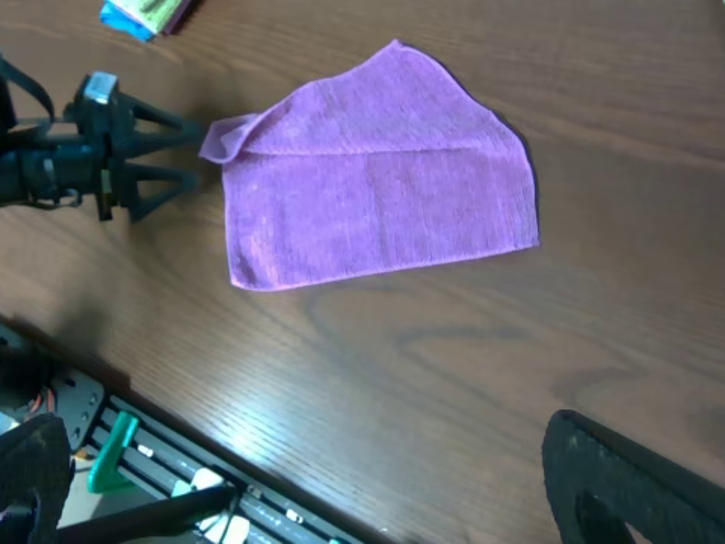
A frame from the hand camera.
Operator: The gripper tips — how far from the purple cloth at pixel [379, 183], in inches?
Robot: Approx. 16.4 inches.
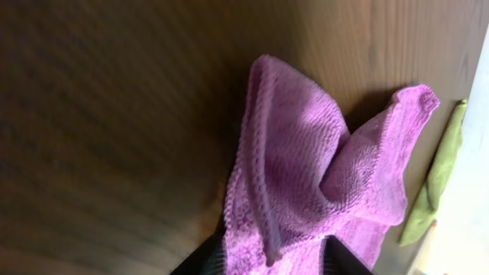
Operator: The gripper tips — how far from the purple cloth at pixel [316, 187], in inches?
Robot: Approx. 1.2 inches.
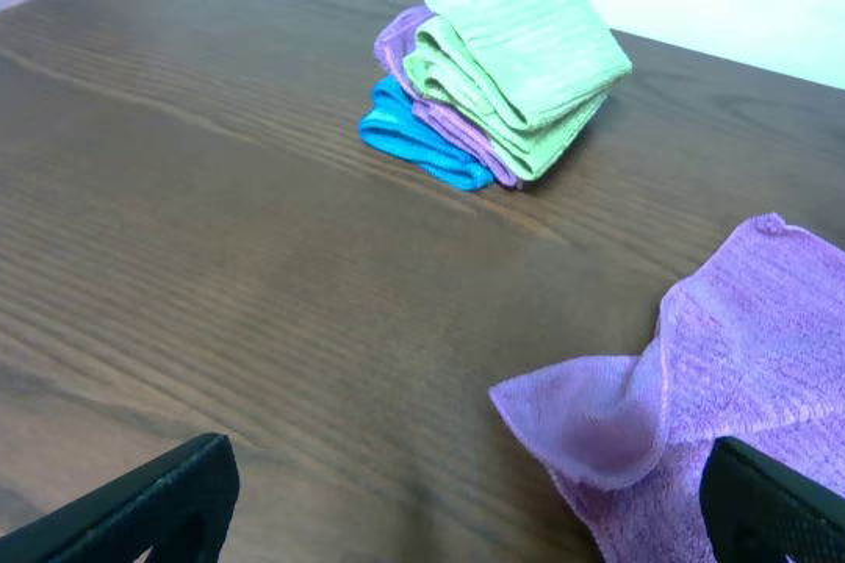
Operator: The gripper tips — how far from the purple cloth at pixel [800, 360], in inches?
Robot: Approx. 9.0 inches.
